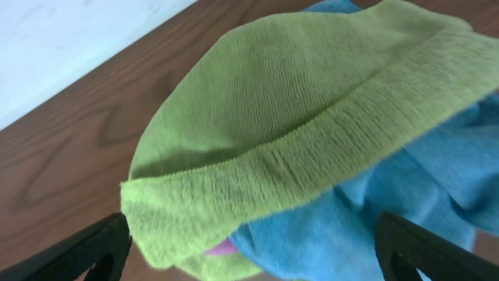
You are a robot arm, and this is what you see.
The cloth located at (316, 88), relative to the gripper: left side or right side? Right
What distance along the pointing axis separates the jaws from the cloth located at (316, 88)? 86 mm
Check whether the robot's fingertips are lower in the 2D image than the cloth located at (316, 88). Yes
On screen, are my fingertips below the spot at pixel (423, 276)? No
